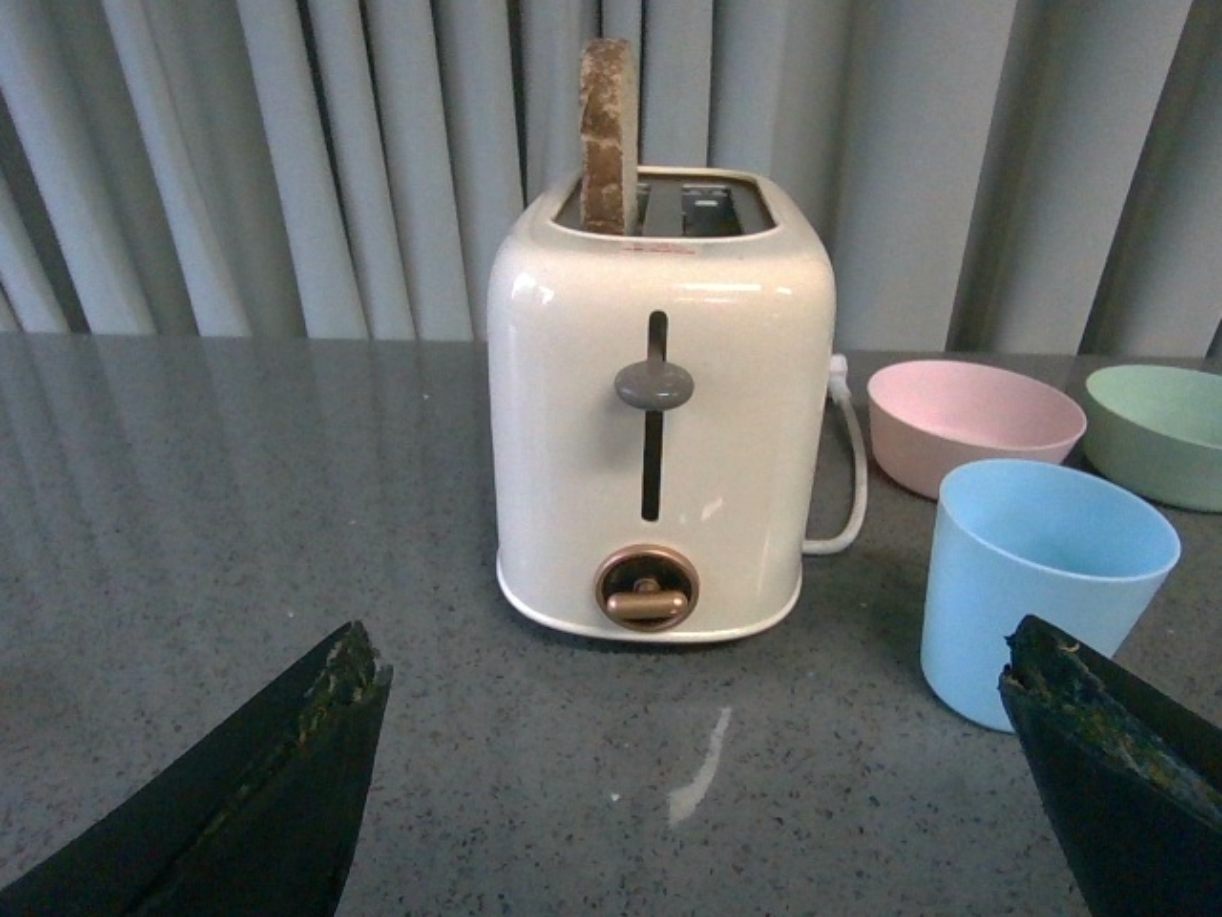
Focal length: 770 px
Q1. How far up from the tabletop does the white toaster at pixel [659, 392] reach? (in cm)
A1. 16.2 centimeters.

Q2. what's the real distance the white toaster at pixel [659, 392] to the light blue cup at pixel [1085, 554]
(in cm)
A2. 18.5 centimeters.

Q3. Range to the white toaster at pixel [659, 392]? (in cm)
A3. 22.7 centimeters.

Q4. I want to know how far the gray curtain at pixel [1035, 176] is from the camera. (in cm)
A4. 57.2 centimeters.

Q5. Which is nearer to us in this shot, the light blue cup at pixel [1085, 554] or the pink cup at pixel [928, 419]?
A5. The light blue cup.

